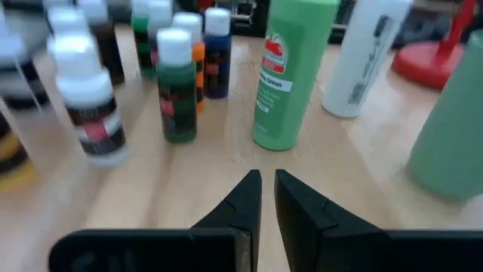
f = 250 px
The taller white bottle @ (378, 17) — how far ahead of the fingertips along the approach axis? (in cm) approx. 16.4 cm
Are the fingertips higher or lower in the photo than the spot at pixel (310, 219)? higher
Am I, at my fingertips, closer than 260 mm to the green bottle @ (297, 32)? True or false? true
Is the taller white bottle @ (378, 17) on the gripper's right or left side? right
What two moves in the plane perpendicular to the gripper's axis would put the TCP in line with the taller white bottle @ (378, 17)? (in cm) right 11.9 cm, up 8.1 cm
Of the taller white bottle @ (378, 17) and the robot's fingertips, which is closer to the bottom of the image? the robot's fingertips
